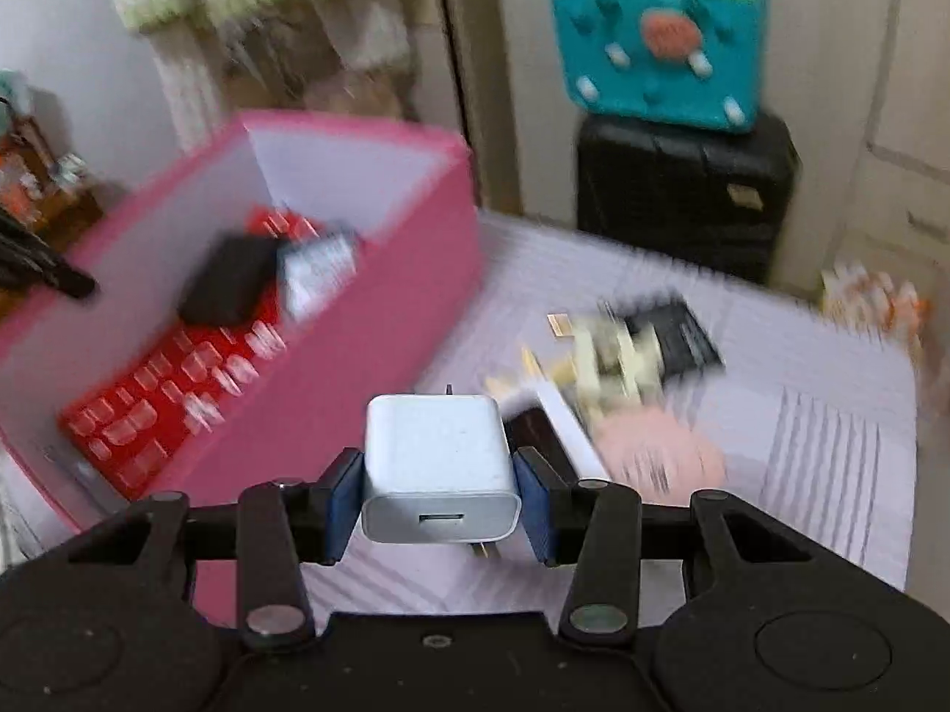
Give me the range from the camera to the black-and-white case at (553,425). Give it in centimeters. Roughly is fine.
Approximately 27 cm
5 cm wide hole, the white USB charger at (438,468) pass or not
Yep
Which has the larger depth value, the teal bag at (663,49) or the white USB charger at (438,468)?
The teal bag
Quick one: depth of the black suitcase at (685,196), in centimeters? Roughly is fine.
Approximately 76 cm
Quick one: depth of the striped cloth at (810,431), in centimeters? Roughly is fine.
Approximately 27 cm
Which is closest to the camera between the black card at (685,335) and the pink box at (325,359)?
The pink box
